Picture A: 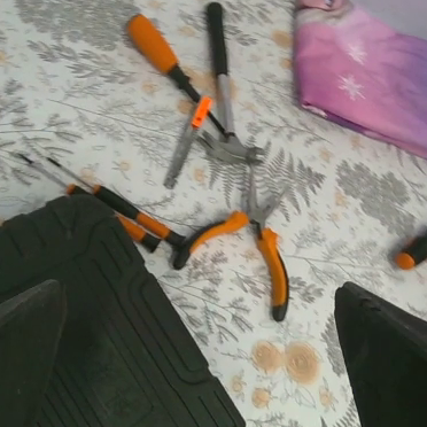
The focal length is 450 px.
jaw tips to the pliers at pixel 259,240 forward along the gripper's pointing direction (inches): 8.0
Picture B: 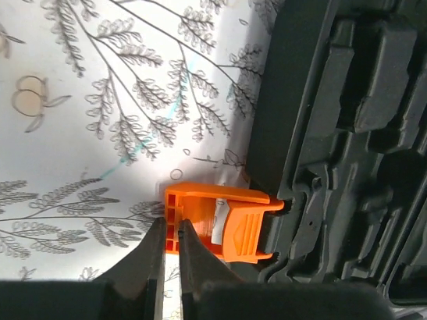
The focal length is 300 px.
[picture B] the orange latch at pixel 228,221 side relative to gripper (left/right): right
